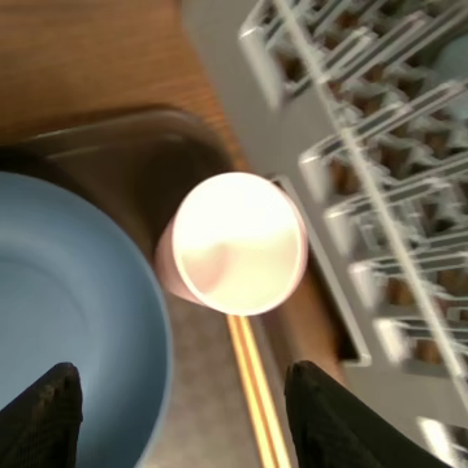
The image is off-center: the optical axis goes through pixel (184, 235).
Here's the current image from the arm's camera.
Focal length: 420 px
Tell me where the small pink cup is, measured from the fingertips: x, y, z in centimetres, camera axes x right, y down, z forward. (3.2, -2.3, 18.1)
